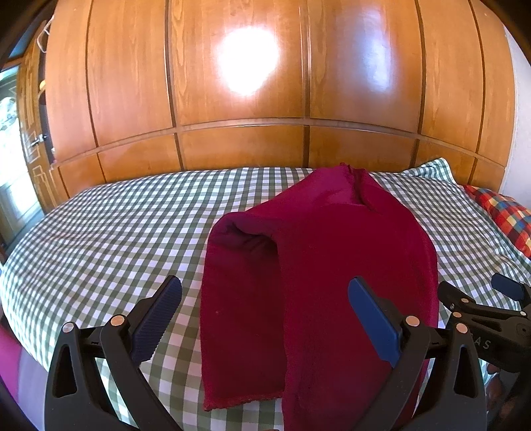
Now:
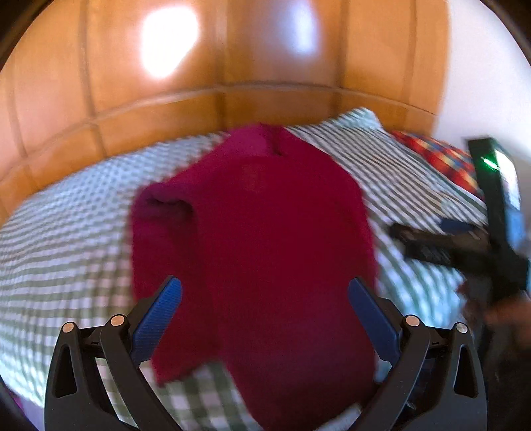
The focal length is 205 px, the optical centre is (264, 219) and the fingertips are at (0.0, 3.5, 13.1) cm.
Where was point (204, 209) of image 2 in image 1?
[286, 248]
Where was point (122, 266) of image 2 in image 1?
[189, 284]
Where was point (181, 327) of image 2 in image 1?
[243, 360]
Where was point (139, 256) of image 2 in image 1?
[210, 280]
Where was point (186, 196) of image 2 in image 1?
[270, 232]
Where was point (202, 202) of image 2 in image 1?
[285, 241]
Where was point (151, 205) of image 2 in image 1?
[231, 232]
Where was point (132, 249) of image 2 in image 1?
[202, 270]
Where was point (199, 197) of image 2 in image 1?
[283, 235]
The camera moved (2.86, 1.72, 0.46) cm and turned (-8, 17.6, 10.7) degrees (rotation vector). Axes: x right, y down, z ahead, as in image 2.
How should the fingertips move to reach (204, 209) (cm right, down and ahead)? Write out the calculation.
Match in image 1: (286, 248)
Lens distortion: too large to triangulate
Estimated depth ≈ 26.0 cm
Right of the camera ≈ -7.9 cm
Down from the camera ≈ -1.3 cm
From the fingertips = (right, down, depth) - fingertips = (-7.9, -1.3, 26.0) - (0.0, 3.5, 13.1) = (-7.9, -4.8, 12.9) cm
Between the fingers? no
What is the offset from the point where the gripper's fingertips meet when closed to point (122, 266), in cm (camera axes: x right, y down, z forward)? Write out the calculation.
Match in image 1: (189, 284)
Lens distortion: too large to triangulate
Estimated depth ≈ 22.0 cm
Right of the camera ≈ -18.9 cm
Down from the camera ≈ 6.2 cm
From the fingertips = (right, down, depth) - fingertips = (-18.9, 6.2, 22.0) - (0.0, 3.5, 13.1) = (-18.9, 2.7, 8.9) cm
Between the fingers? no
